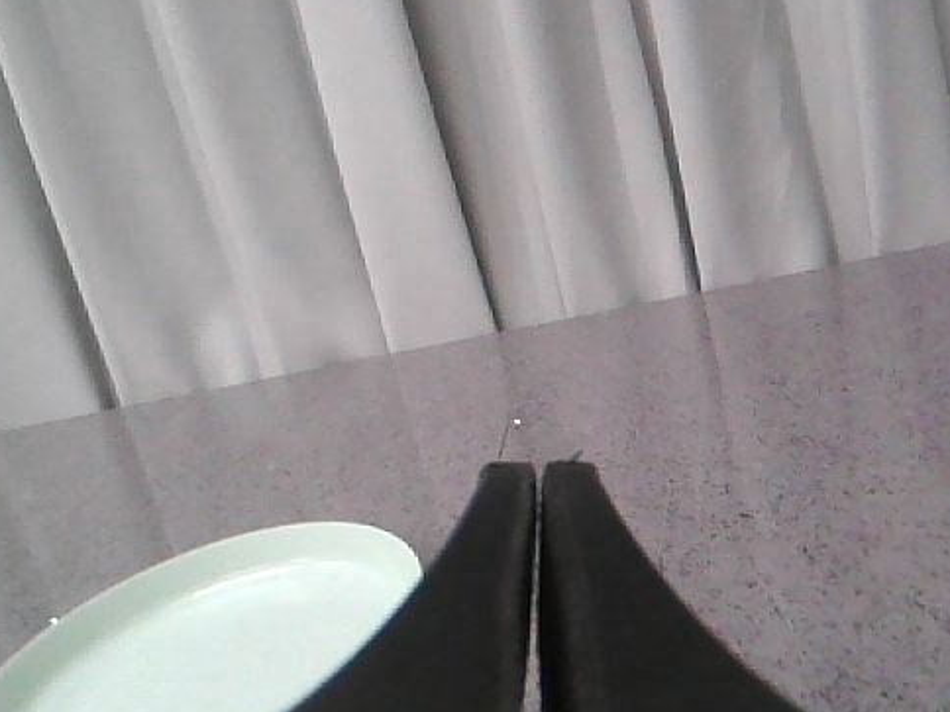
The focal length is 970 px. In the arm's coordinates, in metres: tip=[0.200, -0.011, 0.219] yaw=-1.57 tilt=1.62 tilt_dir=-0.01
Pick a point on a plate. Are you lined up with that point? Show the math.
Plate: pixel (171, 663)
Where the gripper would land if lowered straight down: below the picture
Offset right in the picture ~ -0.192 m
Offset up in the picture ~ 0.238 m
Picture right, in the arm's axes = (cos(yaw), sin(yaw)) = (cos(-1.57), sin(-1.57)) = (0.001, -1.000)
Picture up, in the arm's axes = (-sin(yaw), cos(yaw)) = (1.000, 0.001)
Move = offset right * picture right + offset up * picture up = -0.192 * (0.001, -1.000) + 0.238 * (1.000, 0.001) = (0.238, 0.192) m
New position = tip + move = (0.200, -0.011) + (0.238, 0.192) = (0.438, 0.181) m
Length of the move = sqrt(0.238**2 + 0.192**2) = 0.306 m
Lined up (within 0.02 m)? 0.306 >= 0.02, so no
